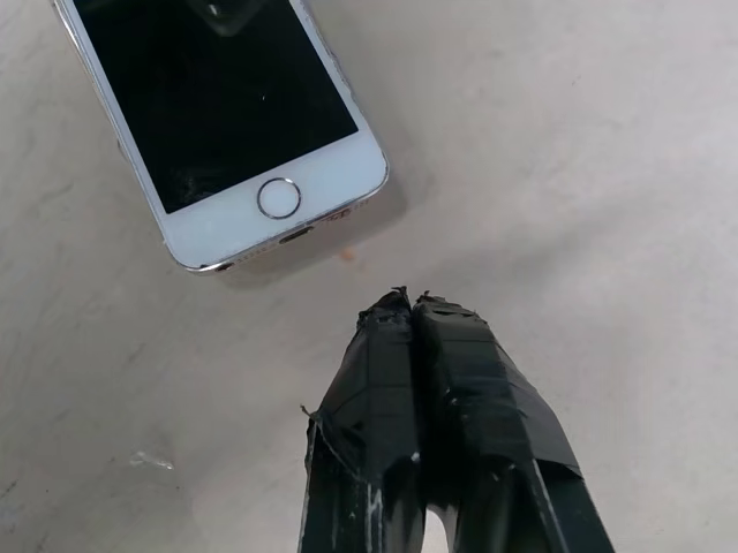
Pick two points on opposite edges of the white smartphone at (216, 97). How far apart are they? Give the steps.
True size ≈ 5.7 cm
Endpoints: (120, 143), (325, 46)
Size in pixels = √((325 − 120)² + (143 − 46)²) = 227 px
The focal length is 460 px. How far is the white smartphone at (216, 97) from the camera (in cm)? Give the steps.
Depth = focal length × true size / size in pixels = 460 × 5.7 / 227 = 11.6 cm
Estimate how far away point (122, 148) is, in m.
0.120
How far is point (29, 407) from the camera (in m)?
0.112
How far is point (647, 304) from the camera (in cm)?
13.4
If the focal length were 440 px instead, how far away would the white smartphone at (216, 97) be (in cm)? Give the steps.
Depth = focal length × true size / size in pixels = 440 × 5.7 / 227 = 11.0 cm
